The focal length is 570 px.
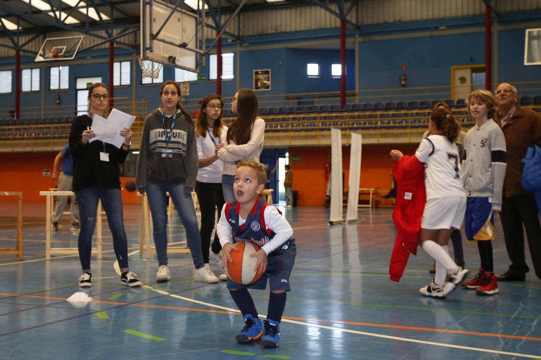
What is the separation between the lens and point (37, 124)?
27.6 metres

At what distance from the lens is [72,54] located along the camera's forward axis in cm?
2167

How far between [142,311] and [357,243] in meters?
5.16

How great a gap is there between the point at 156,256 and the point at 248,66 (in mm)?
20325

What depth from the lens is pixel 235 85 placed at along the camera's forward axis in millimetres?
26656

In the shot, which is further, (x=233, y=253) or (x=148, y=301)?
(x=148, y=301)

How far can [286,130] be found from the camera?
22.9 metres

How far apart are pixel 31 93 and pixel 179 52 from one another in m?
20.0

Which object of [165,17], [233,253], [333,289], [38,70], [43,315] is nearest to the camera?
[233,253]

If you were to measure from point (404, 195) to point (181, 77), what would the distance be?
2383cm

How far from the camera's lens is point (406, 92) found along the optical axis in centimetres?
2397

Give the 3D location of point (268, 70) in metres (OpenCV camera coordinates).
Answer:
(-0.08, -5.03, 26.23)

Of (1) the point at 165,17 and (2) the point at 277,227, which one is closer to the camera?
(2) the point at 277,227

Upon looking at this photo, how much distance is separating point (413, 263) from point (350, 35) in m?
19.8

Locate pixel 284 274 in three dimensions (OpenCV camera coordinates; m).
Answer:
(0.08, 0.54, 3.27)

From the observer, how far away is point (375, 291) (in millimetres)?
4793

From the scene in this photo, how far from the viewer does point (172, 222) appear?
44.1 feet

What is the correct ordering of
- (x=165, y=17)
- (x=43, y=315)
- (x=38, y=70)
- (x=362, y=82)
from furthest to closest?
(x=38, y=70) > (x=362, y=82) > (x=165, y=17) > (x=43, y=315)

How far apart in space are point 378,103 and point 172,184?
709 inches

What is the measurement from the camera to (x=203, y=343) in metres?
3.19

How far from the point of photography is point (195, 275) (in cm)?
554

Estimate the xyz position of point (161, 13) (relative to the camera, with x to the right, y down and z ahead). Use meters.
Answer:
(-2.47, -3.77, 12.96)

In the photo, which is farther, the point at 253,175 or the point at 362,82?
the point at 362,82
